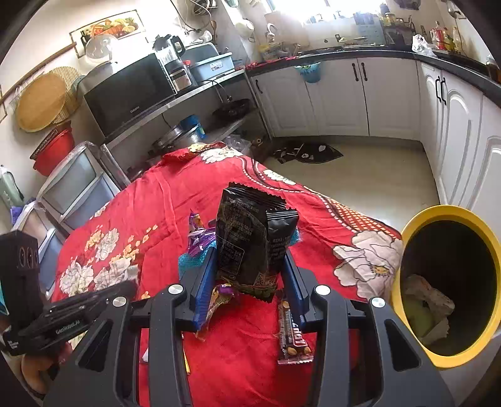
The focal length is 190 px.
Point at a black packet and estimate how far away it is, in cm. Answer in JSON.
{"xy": [250, 238], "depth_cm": 10.6}
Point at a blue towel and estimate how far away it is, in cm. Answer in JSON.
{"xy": [191, 260], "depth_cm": 23.7}
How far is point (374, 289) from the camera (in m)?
0.16
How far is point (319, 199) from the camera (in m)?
0.28
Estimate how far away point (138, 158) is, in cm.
111.4
